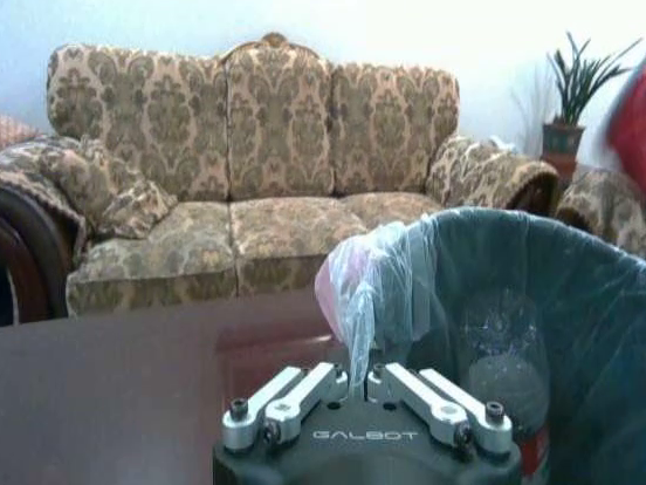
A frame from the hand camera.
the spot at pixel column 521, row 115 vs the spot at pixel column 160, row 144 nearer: the spot at pixel column 160, row 144
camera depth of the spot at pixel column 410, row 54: 2.30 m
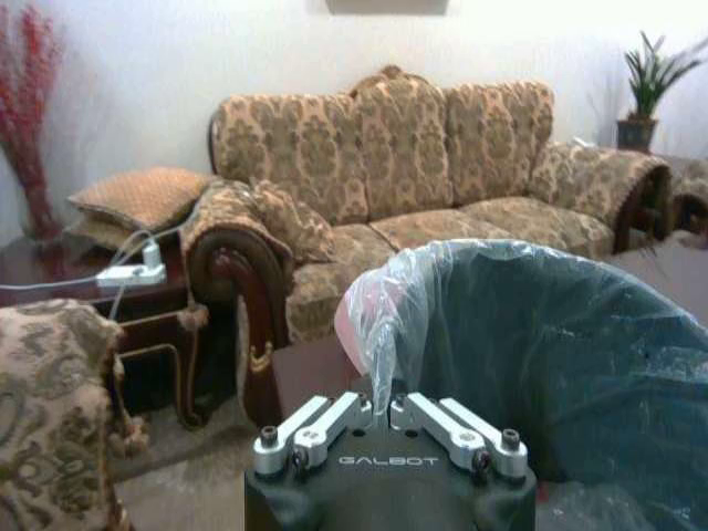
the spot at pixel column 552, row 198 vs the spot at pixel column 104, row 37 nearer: the spot at pixel column 104, row 37
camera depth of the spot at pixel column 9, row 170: 1.69 m
